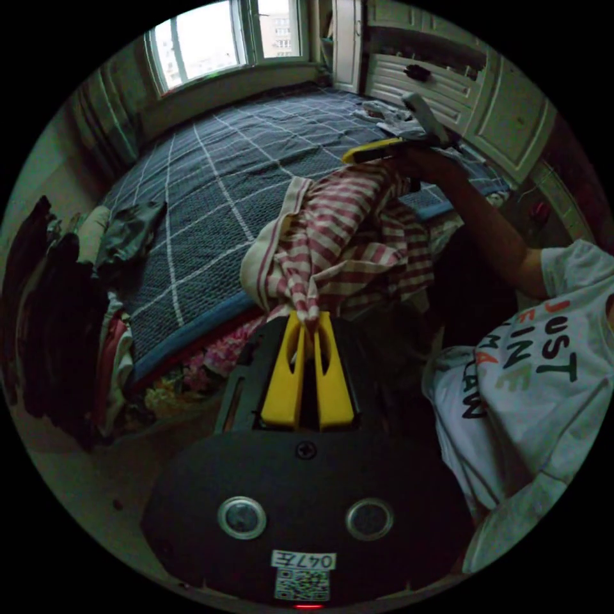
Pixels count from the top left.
range to point [164, 277] ... 36.3 centimetres.
point [158, 255] distance to camera ... 38.9 centimetres.
point [198, 318] observed depth ... 32.4 centimetres.
farther target (point [219, 170], point [434, 245]) ... Point [219, 170].
measured depth of point [166, 229] ... 42.3 centimetres.
Euclidean point [164, 277]–point [219, 170] ... 47.5 centimetres.
